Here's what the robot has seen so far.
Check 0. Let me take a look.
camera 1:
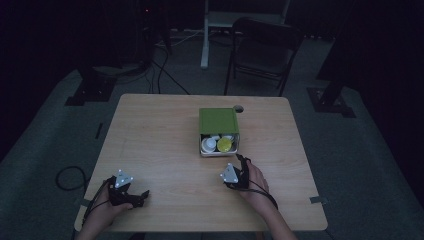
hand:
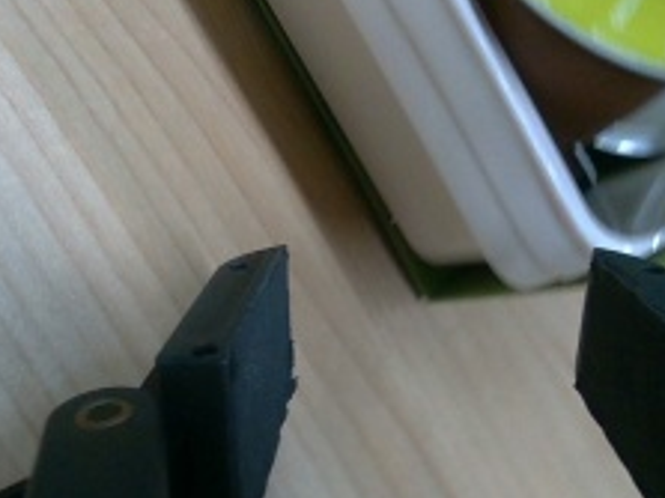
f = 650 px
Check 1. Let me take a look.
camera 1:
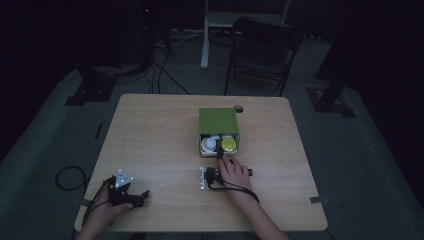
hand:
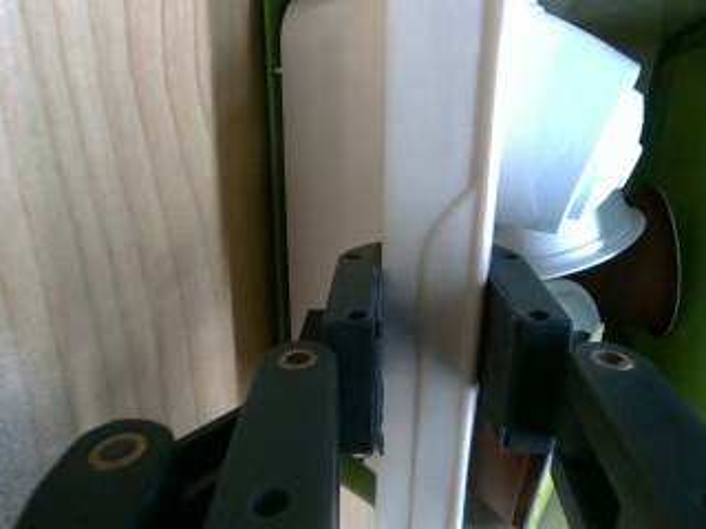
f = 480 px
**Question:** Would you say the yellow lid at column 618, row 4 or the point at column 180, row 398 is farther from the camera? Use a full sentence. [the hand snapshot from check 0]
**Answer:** Comparing the point at column 180, row 398 and the yellow lid at column 618, row 4, the more distant object is the yellow lid at column 618, row 4.

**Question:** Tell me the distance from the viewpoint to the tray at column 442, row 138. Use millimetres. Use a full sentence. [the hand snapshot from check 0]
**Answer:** The tray at column 442, row 138 lies at roughly 116 millimetres from the camera.

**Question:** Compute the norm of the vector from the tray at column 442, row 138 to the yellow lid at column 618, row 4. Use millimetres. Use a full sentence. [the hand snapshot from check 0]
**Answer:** distance from the tray at column 442, row 138 to the yellow lid at column 618, row 4 is roughly 36 millimetres

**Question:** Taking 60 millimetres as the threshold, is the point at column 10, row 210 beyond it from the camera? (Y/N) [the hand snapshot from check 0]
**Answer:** Y

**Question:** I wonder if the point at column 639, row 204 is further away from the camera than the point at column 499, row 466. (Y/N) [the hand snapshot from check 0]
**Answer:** N

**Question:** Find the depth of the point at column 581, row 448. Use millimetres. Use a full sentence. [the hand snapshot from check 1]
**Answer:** The point at column 581, row 448 sits 65 millimetres from the camera.

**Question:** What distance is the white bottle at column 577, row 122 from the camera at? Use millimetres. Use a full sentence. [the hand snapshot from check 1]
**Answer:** The estimated depth of the white bottle at column 577, row 122 from the camera is 86 millimetres.

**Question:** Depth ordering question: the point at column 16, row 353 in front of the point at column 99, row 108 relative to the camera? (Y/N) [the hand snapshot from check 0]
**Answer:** Y

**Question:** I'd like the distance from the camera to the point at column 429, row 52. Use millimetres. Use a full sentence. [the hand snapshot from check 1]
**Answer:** The z-distance from the camera to the point at column 429, row 52 is 72 millimetres.

